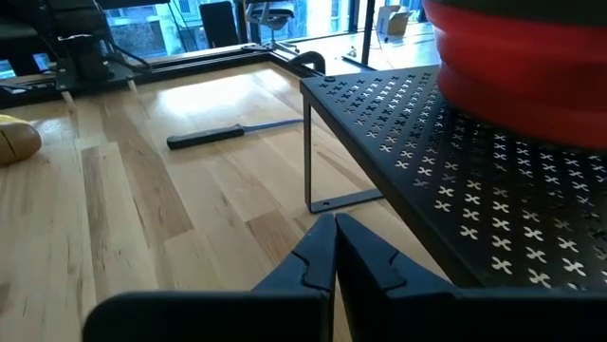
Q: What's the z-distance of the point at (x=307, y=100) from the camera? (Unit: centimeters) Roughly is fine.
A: 25cm.
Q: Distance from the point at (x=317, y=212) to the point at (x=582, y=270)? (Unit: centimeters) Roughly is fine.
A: 23cm.
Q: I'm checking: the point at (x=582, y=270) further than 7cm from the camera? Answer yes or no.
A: Yes.
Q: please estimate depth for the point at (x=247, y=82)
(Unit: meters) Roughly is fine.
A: 0.64m.
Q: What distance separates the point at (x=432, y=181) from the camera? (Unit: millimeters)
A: 144mm.
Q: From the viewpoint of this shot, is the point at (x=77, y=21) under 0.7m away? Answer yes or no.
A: Yes.
